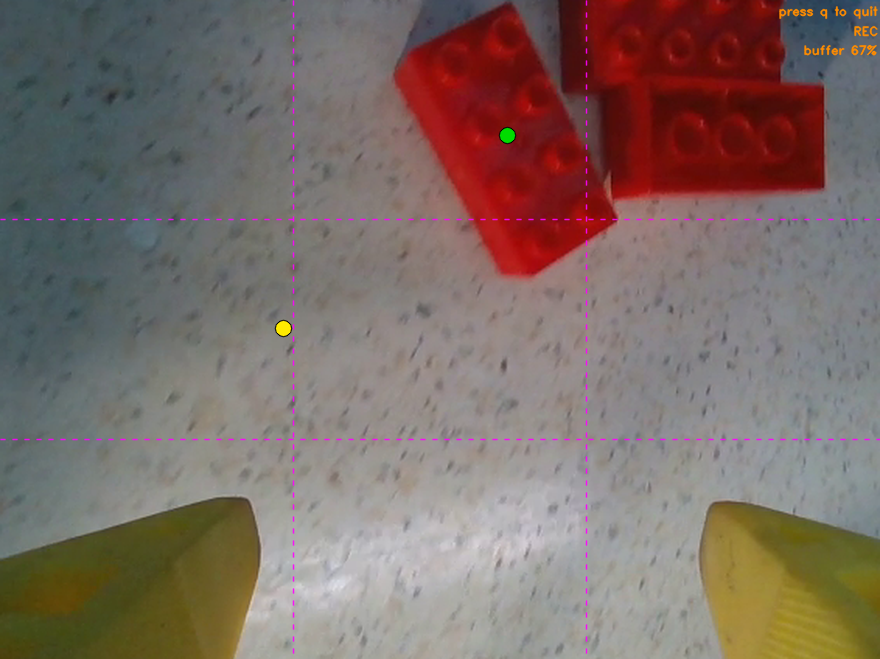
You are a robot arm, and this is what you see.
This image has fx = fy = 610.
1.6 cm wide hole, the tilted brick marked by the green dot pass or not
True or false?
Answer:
false
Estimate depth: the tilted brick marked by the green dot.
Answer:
about 15 cm
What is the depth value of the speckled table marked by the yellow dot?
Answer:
about 16 cm
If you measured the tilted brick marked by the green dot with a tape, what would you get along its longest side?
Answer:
about 6 cm
